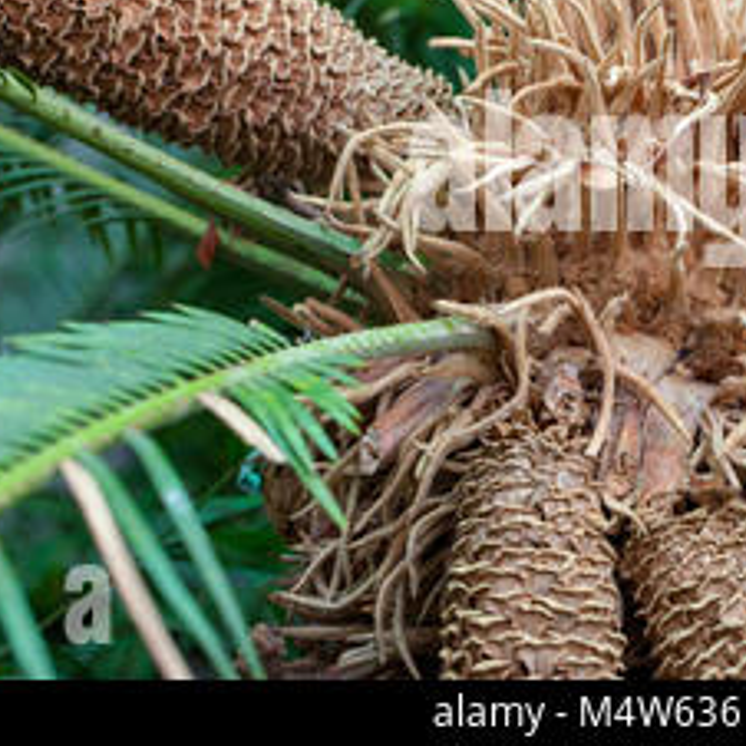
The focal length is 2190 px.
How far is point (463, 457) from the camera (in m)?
1.218
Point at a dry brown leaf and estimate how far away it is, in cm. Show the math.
Position in the image: (123, 572)
Edge pixels: (67, 460), (179, 678)
Size in pixels = √((179 - 67)² + (678 - 460)²) = 245 px
Actual size ≈ 10.5 cm
Depth = focal length · actual size / size in pixels = 2190 · 10.5 / 245 = 93.9 cm
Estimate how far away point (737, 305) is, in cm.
125.0
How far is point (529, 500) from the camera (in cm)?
115.8
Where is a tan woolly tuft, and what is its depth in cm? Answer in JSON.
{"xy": [671, 77], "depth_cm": 126.8}
